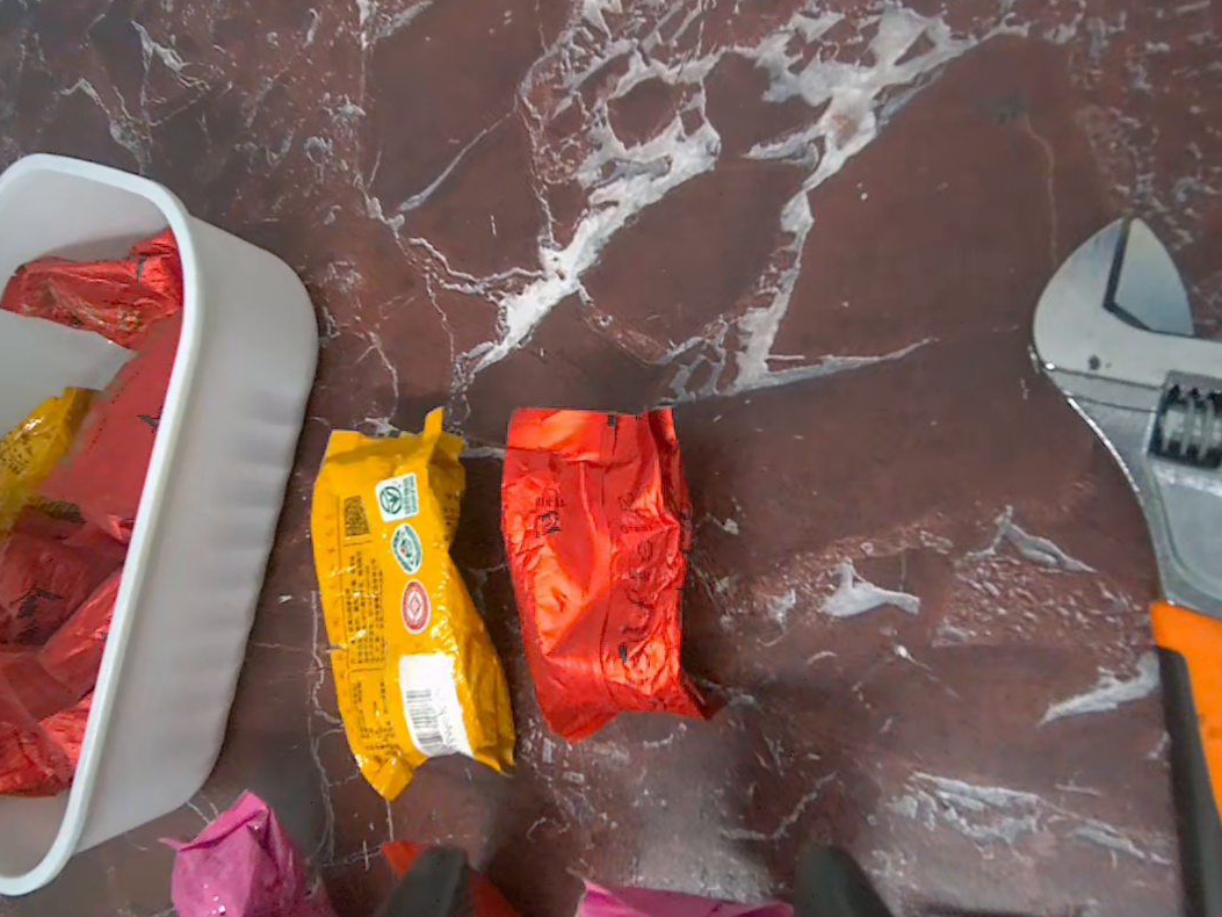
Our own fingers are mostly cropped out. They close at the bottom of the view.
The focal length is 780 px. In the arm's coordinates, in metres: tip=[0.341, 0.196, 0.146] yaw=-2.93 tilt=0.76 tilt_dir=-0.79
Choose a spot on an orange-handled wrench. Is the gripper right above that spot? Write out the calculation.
Orange-handled wrench: pixel (1221, 502)
Spot straight below the gripper: (853, 716)
Gap right in the picture ≈ 0.083 m
Gap up in the picture ≈ 0.051 m
Picture right, in the arm's axes = (cos(yaw), sin(yaw)) = (cos(-2.93), sin(-2.93)) = (-0.978, -0.210)
Picture up, in the arm's axes = (-sin(yaw), cos(yaw)) = (0.210, -0.978)
Move = gap right · picture right + gap up · picture up = 0.083 · (-0.978, -0.210) + 0.051 · (0.210, -0.978) = (-0.070, -0.067) m
Target = tip + move = (0.341, 0.196) + (-0.070, -0.067) = (0.271, 0.129) m
Distance to move = √((-0.070)² + (-0.067)²) = 0.097 m
Lined up (within 0.02 m)? 0.097 ≥ 0.02, so no
